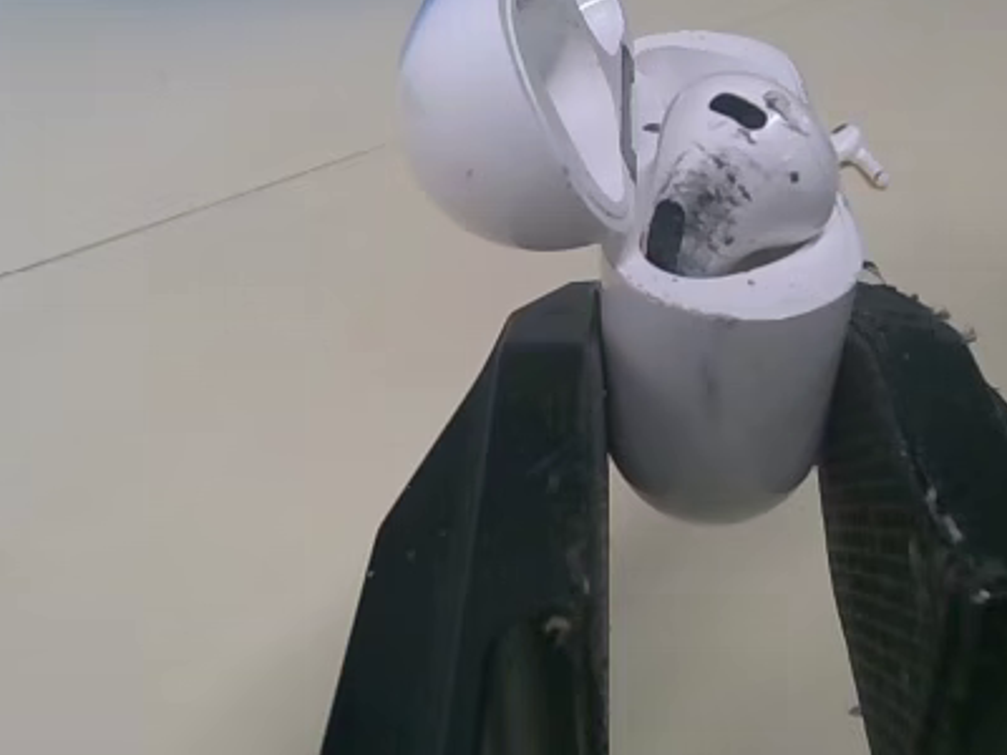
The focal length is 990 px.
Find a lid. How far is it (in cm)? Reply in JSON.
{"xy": [517, 56], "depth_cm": 6.7}
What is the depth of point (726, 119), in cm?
7.3
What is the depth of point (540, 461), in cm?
6.5
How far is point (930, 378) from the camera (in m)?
0.07
